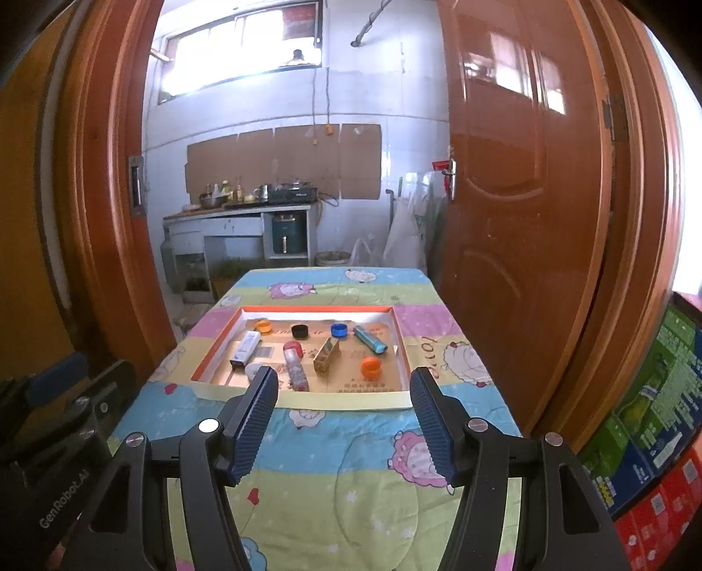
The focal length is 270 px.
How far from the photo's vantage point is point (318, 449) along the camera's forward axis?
26.7 cm

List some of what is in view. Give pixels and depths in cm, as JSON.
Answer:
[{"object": "red-capped tube", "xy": [295, 365], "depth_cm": 36.6}, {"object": "shallow box", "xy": [303, 398], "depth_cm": 31.1}]

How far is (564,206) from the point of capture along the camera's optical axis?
1.360 ft

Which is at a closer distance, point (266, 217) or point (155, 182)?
point (266, 217)

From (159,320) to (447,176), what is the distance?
3.843 ft

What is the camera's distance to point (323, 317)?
1.696 feet

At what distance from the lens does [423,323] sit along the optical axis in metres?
0.520

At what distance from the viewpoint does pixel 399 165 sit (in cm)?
203.6

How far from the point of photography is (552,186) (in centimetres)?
44.1

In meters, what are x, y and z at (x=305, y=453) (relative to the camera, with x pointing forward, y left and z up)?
(0.261, 0.045, -0.167)

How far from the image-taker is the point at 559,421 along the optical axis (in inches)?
17.82

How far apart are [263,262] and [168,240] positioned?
95.0 cm

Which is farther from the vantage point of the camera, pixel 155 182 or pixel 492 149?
pixel 155 182

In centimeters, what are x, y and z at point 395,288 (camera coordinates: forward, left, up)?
(67.5, -12.3, 3.1)

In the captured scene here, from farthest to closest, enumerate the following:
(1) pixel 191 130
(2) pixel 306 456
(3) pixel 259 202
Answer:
(1) pixel 191 130 → (3) pixel 259 202 → (2) pixel 306 456

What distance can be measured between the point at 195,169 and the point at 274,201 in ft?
3.671

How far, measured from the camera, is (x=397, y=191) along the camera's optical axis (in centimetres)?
212.7

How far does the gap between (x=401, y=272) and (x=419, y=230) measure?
0.897 meters
